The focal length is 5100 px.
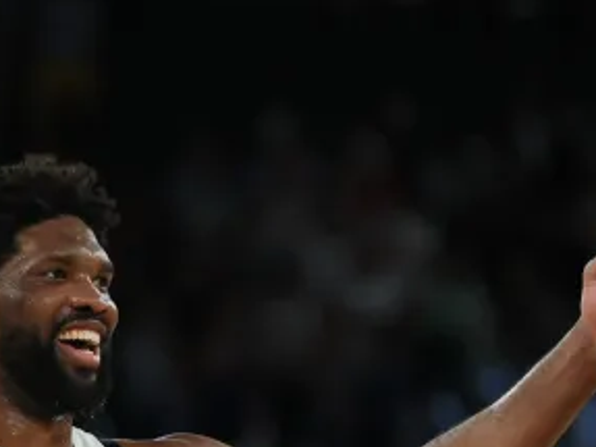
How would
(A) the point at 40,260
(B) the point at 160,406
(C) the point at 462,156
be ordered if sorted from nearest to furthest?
(A) the point at 40,260 → (B) the point at 160,406 → (C) the point at 462,156

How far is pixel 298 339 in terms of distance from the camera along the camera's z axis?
23.7 metres

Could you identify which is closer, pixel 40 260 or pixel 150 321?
pixel 40 260

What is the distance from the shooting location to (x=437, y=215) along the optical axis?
25.9 meters

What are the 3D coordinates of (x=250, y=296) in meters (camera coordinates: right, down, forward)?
(-0.23, 0.35, 24.31)

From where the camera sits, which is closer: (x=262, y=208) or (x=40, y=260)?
(x=40, y=260)

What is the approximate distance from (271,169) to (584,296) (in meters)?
17.4

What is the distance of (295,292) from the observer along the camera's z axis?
24.3 meters

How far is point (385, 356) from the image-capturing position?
77.0 feet

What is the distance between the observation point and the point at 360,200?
25.7m

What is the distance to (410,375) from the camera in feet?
76.3

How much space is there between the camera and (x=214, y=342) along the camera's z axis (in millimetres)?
23804

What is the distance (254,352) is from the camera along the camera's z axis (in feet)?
77.1

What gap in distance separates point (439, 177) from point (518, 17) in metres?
2.29

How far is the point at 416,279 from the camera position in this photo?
80.6 feet

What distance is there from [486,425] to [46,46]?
62.4 feet

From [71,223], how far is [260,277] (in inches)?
619

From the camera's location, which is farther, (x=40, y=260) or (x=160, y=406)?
(x=160, y=406)

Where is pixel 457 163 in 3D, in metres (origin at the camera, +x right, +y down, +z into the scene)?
(0.84, -0.32, 26.77)

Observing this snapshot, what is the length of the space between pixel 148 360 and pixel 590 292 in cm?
1462

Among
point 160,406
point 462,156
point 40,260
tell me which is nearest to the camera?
point 40,260

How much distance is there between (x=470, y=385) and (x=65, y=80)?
4.79 meters

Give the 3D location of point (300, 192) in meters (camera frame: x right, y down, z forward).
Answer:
(0.01, -0.16, 25.77)
